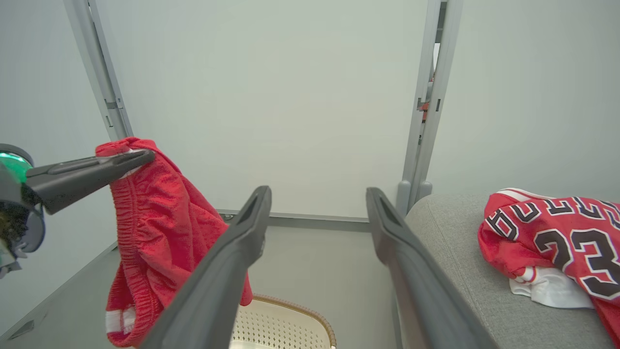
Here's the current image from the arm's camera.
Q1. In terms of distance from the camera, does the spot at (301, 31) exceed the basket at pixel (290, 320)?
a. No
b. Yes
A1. b

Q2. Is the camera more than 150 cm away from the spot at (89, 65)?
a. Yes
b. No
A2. b

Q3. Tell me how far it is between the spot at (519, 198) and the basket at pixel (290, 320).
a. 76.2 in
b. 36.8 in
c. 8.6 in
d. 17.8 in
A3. d

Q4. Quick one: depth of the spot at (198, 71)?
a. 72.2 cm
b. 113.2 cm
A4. a

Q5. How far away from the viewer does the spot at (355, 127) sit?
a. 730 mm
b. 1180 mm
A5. a

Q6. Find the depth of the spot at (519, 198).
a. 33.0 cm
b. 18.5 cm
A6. a

